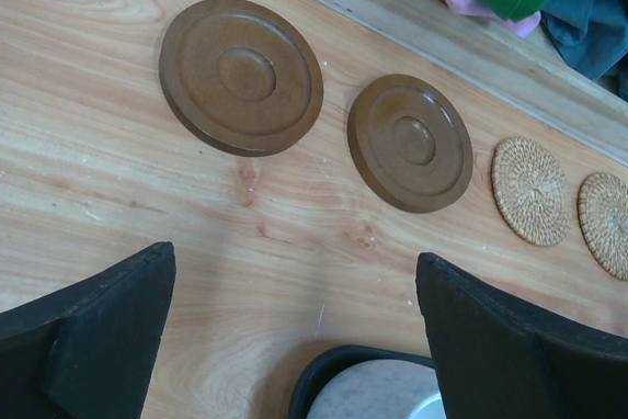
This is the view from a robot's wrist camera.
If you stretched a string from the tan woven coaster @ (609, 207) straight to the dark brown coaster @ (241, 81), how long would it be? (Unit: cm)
38 cm
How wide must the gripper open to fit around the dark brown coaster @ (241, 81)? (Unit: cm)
11 cm
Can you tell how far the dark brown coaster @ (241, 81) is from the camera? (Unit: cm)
28 cm
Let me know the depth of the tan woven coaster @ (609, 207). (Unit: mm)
413 mm
